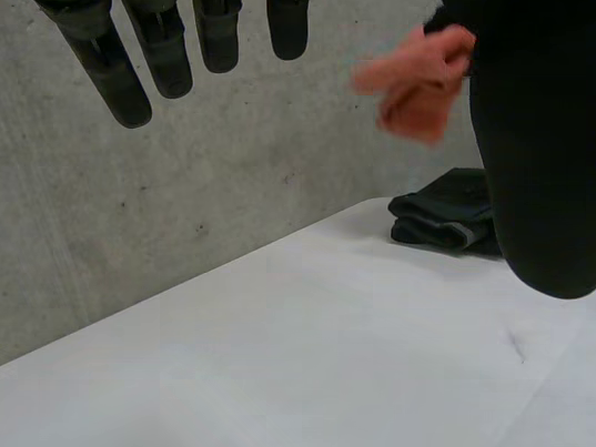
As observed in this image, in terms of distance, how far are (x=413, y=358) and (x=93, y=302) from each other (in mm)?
471

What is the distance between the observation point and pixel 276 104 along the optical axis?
81.7cm

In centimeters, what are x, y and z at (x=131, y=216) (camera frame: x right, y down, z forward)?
(-25.2, -1.0, 66.2)

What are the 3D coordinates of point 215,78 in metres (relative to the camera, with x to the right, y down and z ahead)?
(-0.137, -0.243, 0.728)

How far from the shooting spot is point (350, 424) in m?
0.335

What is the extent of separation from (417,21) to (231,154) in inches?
25.14

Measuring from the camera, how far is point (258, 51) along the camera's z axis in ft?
2.556

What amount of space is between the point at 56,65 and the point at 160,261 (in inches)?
12.29

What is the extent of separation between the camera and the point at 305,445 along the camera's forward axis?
323mm

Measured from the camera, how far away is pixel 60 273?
0.604m

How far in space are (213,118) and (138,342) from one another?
38.3 cm

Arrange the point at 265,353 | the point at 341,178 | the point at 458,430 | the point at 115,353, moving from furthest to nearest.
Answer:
the point at 341,178 → the point at 115,353 → the point at 265,353 → the point at 458,430

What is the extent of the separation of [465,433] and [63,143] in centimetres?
58.3

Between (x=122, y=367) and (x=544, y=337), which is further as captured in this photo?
(x=122, y=367)

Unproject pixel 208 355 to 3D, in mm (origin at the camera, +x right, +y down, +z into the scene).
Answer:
(-98, 144, 476)

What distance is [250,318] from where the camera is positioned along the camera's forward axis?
1.773 feet

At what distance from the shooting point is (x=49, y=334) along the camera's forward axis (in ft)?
1.974

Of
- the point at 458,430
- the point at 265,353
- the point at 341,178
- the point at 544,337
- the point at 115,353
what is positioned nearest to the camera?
the point at 458,430

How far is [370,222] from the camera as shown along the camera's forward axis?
821mm

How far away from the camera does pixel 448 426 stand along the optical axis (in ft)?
1.028

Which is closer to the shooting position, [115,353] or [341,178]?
[115,353]

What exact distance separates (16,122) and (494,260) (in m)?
0.638

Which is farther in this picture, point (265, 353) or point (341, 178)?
point (341, 178)
